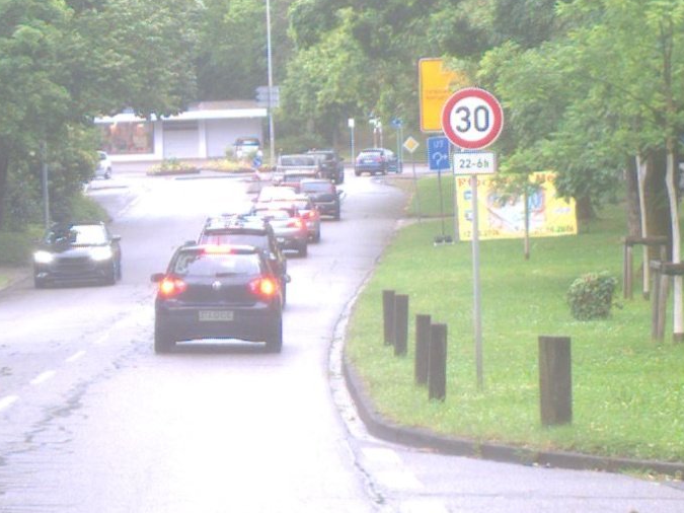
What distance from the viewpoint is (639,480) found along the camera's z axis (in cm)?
2395

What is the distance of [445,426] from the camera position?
2874 cm

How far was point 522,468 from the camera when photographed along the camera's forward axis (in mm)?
25050

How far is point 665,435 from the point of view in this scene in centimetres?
2636

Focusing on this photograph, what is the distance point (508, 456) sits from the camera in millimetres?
26895

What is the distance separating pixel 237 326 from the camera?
4673 cm

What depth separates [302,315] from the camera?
153 feet

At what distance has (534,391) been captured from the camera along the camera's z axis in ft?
107

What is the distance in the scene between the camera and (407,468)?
2468 cm
